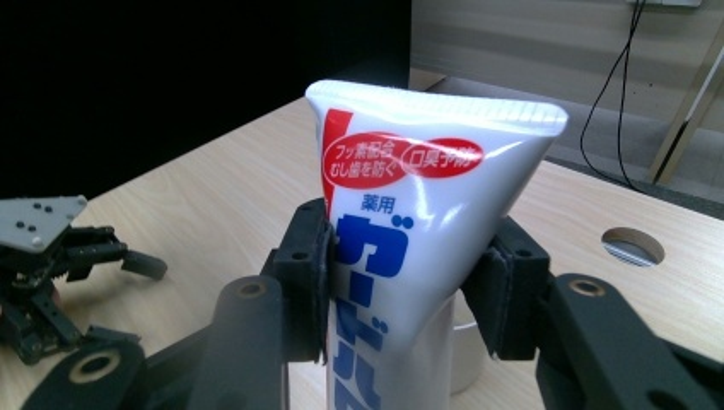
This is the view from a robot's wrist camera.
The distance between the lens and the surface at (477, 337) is 212 mm.
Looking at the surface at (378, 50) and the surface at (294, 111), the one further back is the surface at (378, 50).
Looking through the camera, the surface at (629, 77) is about 1200 mm away.
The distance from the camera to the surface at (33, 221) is 272 mm.
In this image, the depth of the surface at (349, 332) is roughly 88 mm.
